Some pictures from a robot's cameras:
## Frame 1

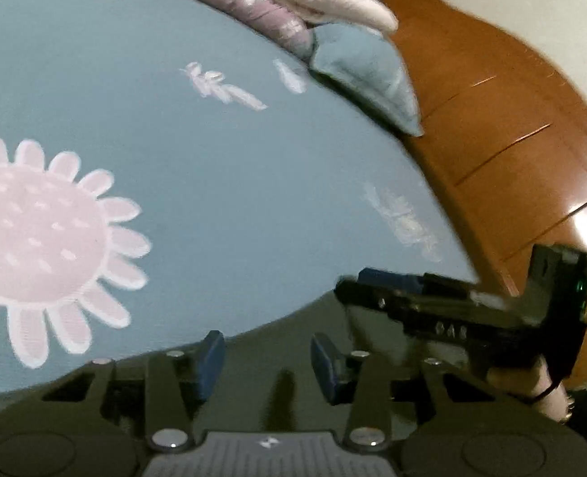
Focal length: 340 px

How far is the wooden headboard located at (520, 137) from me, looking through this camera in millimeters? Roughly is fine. About 778 mm.
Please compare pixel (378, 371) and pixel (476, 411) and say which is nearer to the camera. Pixel (476, 411) is nearer.
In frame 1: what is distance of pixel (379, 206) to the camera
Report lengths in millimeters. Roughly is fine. I'd say 507 mm.
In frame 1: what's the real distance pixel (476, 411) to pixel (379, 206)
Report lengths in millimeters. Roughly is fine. 460 mm or so.
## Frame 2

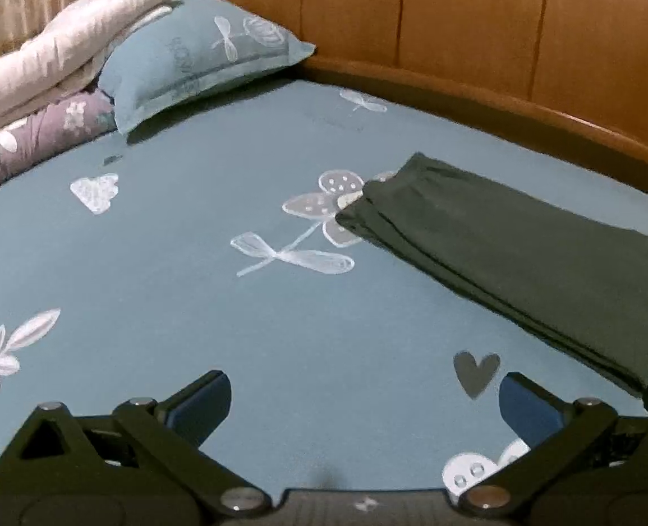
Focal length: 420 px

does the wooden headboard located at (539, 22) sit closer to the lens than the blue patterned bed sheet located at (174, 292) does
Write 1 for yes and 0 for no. 0
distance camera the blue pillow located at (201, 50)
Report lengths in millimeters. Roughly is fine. The blue pillow located at (201, 50) sits about 677 mm away.
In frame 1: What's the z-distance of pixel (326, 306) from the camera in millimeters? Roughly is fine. It's about 261 mm away.
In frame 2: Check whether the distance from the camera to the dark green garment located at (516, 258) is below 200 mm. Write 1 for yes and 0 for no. 0
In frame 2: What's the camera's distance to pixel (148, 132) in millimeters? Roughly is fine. Pixel (148, 132) sits about 673 mm away.
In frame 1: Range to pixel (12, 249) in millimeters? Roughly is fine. 121 mm or so.
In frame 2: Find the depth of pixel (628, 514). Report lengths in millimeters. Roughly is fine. Pixel (628, 514) sits about 44 mm away.
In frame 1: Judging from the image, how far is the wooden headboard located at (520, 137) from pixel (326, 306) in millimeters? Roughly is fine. The distance is about 893 mm.
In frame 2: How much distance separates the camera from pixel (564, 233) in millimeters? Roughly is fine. That's 400 mm.
